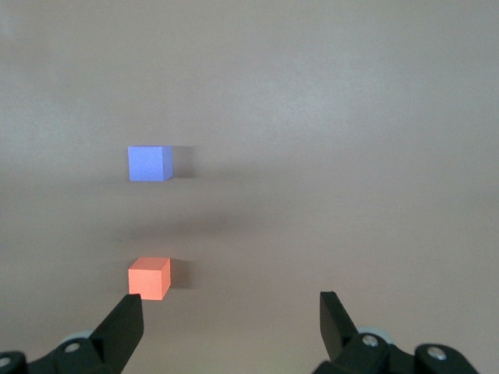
Operator: After spinning the image half a turn, is the purple block located at (149,163) on the left-hand side? Format: JSON
Robot: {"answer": "no"}
Operator: Panning which way, left or right, would be a mistake if you want the purple block located at (149,163) centred in the shot? Format: JSON
Robot: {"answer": "right"}
